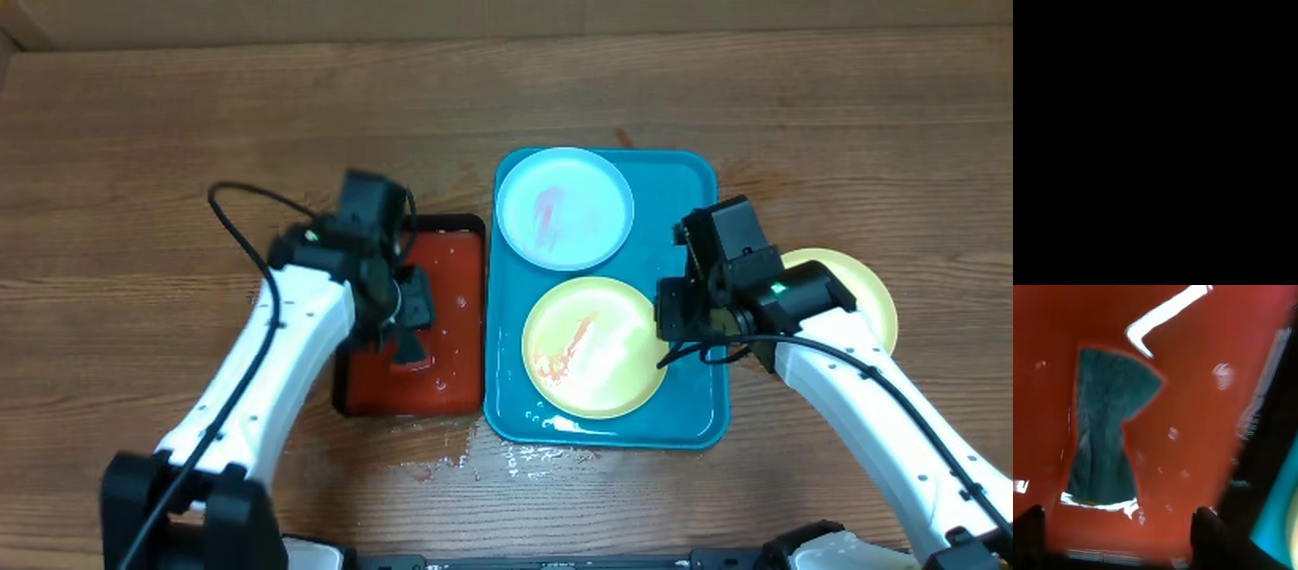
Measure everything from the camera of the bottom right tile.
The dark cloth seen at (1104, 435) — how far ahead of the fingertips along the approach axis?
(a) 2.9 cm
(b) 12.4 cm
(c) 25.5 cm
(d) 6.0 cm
d
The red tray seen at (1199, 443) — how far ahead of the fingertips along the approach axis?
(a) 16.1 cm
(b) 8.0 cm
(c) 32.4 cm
b
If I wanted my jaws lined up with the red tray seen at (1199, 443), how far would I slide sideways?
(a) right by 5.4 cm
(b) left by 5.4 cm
a
